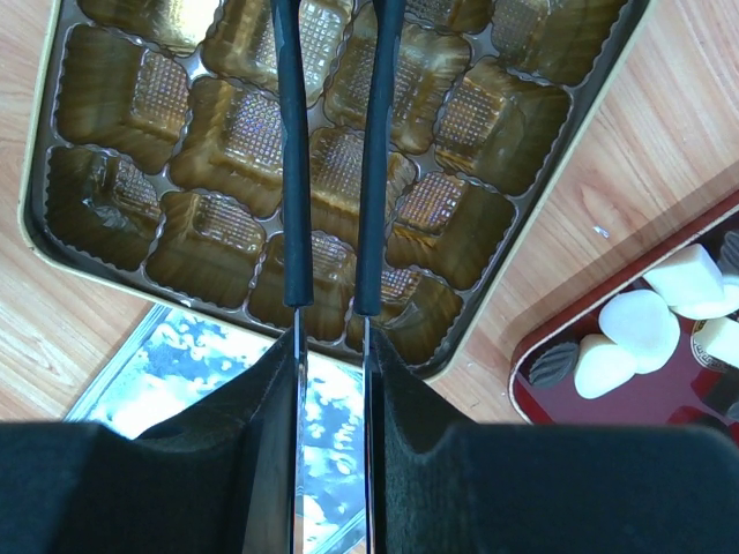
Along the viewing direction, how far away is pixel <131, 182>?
Somewhere near 21.3 centimeters.
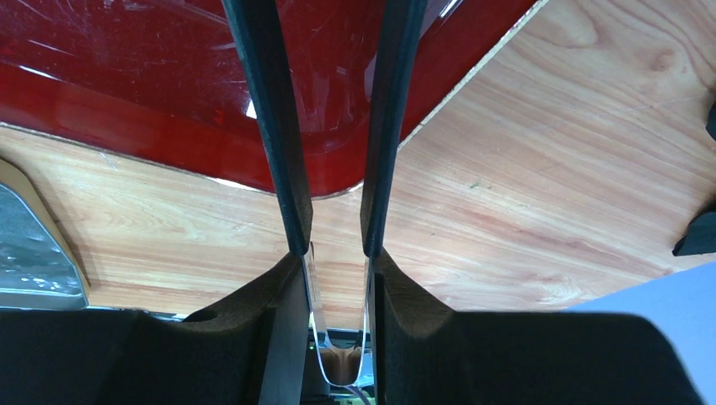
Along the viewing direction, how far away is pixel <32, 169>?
Somewhere near 16.2 centimeters.
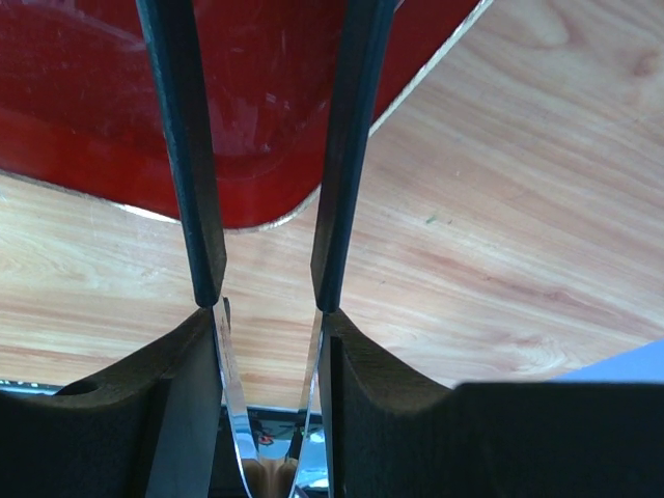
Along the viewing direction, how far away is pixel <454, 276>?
Somewhere near 24.7 centimeters.
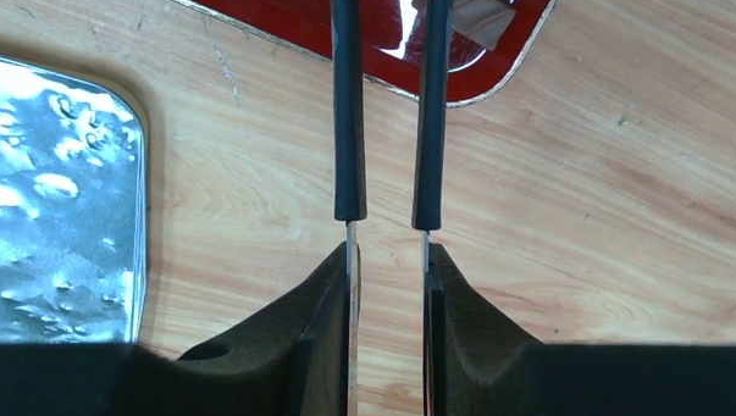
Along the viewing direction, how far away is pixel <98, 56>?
Somewhere near 21.7 centimeters.
